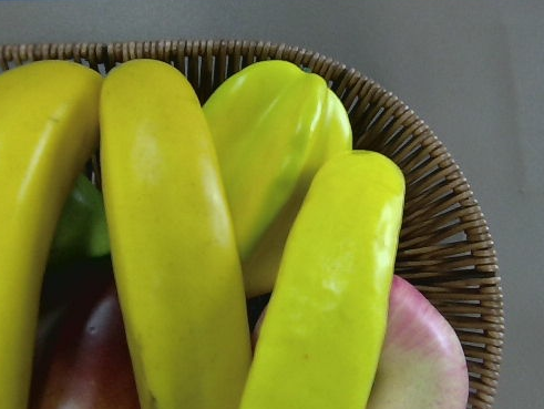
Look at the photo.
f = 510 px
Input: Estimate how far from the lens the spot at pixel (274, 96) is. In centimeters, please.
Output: Around 19.9 centimeters.
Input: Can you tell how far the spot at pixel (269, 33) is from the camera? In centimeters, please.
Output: Around 27.8 centimeters.
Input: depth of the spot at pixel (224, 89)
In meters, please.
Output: Around 0.202 meters.
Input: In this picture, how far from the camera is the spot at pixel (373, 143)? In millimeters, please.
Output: Around 245 millimeters.
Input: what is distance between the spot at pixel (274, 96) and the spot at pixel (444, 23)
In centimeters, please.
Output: Around 14.3 centimeters.
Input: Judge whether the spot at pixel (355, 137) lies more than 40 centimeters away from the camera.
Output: No.
